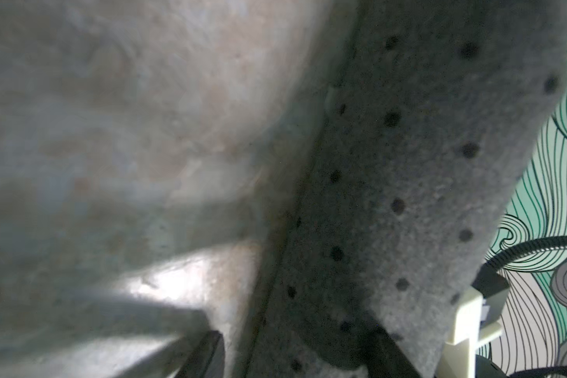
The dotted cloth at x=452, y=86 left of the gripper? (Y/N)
N
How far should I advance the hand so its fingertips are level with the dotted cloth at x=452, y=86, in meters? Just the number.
0.014
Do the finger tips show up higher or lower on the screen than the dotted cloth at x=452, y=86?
lower
